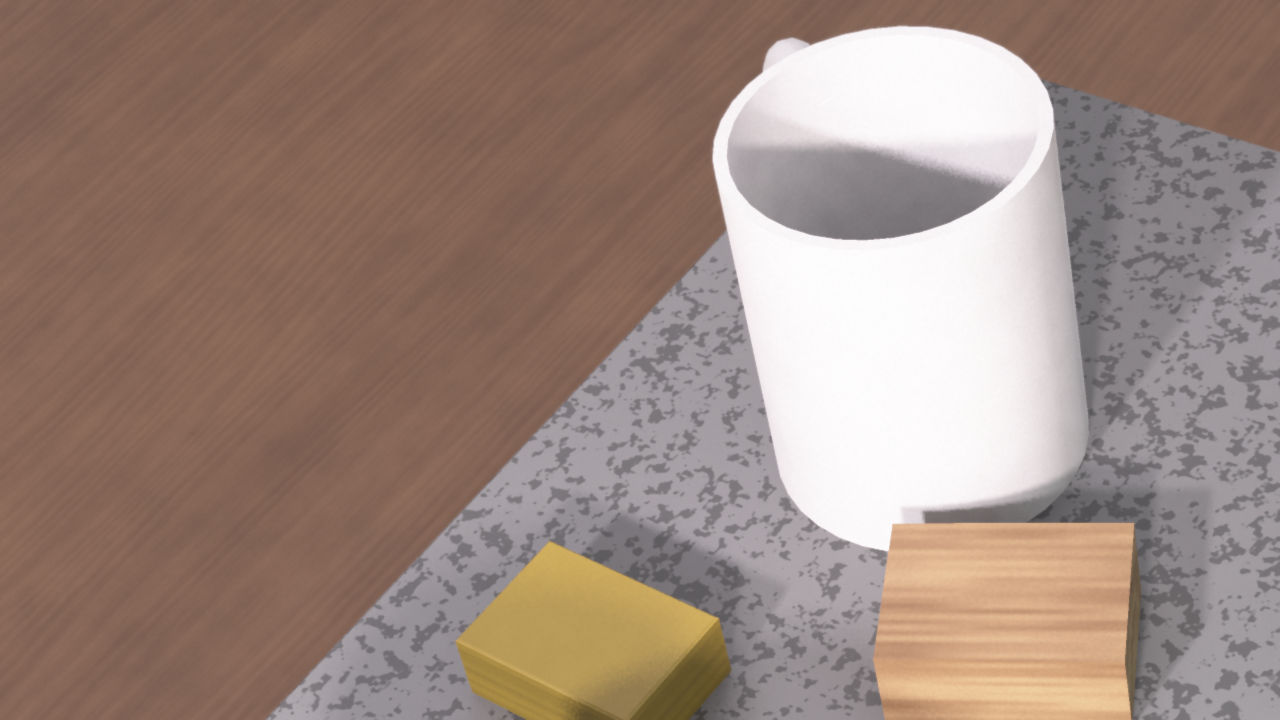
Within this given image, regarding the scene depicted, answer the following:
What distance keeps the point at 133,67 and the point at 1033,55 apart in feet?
2.148

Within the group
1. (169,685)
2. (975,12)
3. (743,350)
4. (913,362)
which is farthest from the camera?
(975,12)

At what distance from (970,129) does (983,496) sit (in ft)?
0.271

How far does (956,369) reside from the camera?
669mm

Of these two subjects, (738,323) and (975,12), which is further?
(975,12)

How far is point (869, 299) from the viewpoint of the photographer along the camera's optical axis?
0.654m

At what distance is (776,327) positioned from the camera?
67.7 centimetres

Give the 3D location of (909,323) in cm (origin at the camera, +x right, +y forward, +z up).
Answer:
(5.7, 65.8, 0.8)

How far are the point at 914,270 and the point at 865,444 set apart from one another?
0.176ft

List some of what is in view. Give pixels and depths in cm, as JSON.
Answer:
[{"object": "block", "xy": [1009, 622], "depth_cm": 66.0}]

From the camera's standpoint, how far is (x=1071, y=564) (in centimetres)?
66.8

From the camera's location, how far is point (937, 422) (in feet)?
2.227

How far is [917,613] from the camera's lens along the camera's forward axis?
2.185ft

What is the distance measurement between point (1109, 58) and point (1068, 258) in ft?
4.685

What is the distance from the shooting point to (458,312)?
6.630ft

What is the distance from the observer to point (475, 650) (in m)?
0.685

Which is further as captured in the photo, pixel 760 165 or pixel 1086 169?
pixel 1086 169

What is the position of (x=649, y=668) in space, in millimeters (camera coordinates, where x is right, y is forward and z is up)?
(2, 672, -66)
